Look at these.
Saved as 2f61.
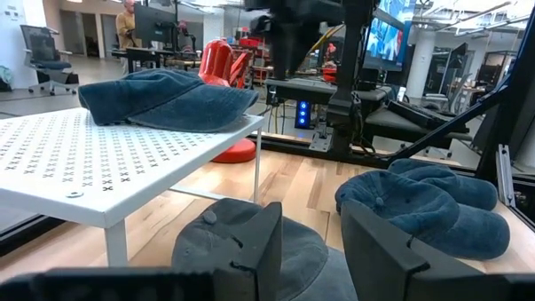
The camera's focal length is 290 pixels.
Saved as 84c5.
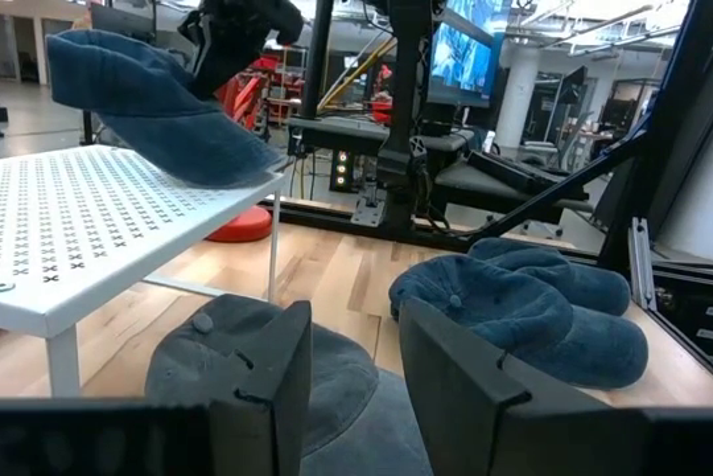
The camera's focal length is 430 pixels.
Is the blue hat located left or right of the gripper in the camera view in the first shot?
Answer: right
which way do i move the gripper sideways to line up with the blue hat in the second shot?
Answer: right
